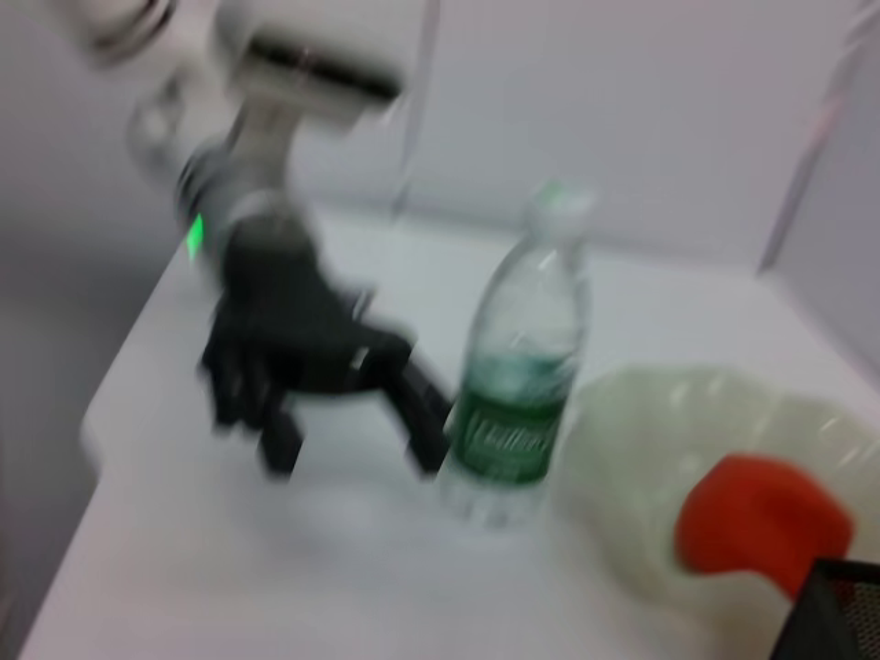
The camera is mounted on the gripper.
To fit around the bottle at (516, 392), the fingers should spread 0.058 m.
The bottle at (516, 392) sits 0.415 m from the camera.
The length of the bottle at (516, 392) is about 0.184 m.
